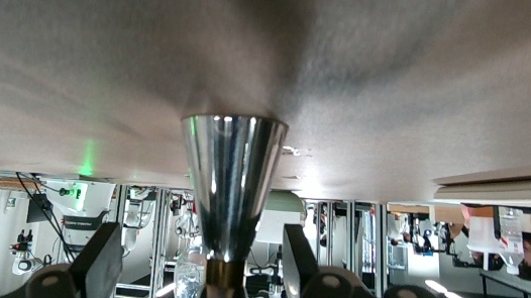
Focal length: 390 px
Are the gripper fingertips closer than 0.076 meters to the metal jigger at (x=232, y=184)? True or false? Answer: true
